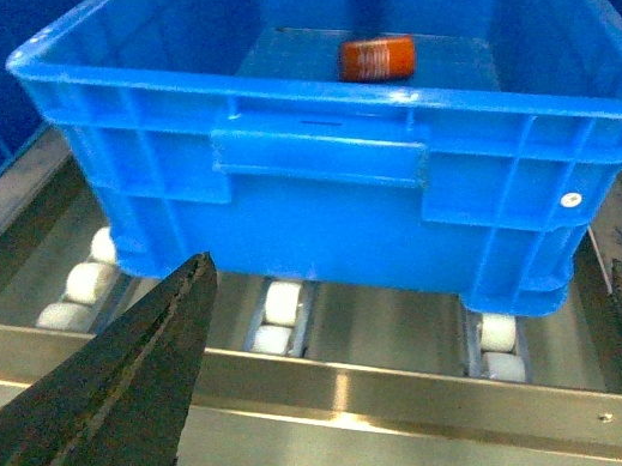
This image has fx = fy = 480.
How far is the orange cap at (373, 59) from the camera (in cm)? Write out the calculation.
True size ≈ 8.3 cm
Edge pixels: (339, 63), (414, 56)
Size in the image = √((414 − 339)² + (63 − 56)²) = 75 px
Distance from the camera = focal length × true size ÷ size in the image = 480 × 8.3 ÷ 75 = 53.1 cm
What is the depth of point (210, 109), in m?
0.233
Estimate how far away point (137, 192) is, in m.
0.268
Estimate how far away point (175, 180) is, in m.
0.266
